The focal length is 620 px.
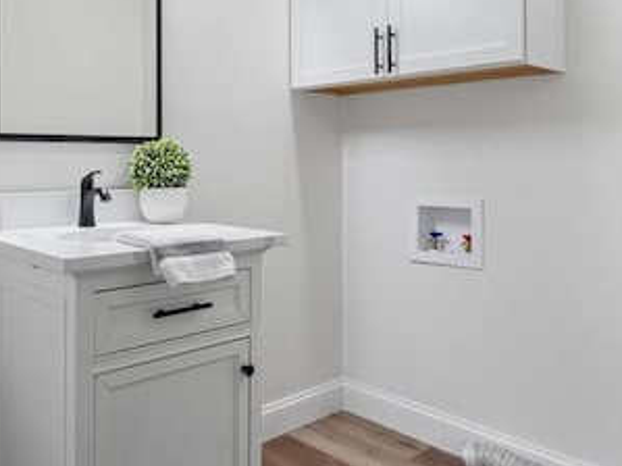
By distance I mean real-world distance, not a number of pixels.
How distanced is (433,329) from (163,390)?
53.4 inches

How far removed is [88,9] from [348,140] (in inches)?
51.8

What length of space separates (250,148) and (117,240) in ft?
3.34

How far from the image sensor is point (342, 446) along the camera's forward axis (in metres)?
2.56

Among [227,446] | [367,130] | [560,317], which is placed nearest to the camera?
[227,446]

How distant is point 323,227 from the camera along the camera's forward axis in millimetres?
2749

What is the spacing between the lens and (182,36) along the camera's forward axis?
2.11m

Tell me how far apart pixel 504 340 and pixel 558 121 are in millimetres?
795

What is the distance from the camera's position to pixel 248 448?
1742 mm

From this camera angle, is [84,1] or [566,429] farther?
[566,429]

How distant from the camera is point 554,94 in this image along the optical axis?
2201mm

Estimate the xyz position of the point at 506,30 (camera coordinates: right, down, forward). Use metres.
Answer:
(0.59, -0.63, 1.95)

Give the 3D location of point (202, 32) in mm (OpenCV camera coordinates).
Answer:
(-401, -741, 2181)

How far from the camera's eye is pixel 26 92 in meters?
1.70

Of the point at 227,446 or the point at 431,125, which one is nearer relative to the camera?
the point at 227,446

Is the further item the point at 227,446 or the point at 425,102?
the point at 425,102

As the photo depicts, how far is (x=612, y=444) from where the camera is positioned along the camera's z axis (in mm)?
2211

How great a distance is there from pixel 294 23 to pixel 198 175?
0.79 metres

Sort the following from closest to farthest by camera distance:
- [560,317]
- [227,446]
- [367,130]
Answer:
[227,446] < [560,317] < [367,130]

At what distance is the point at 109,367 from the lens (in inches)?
54.5

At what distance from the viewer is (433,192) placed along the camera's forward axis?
8.28 ft

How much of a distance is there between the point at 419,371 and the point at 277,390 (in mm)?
570

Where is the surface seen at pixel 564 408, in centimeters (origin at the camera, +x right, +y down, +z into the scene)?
(82, 57, 230)
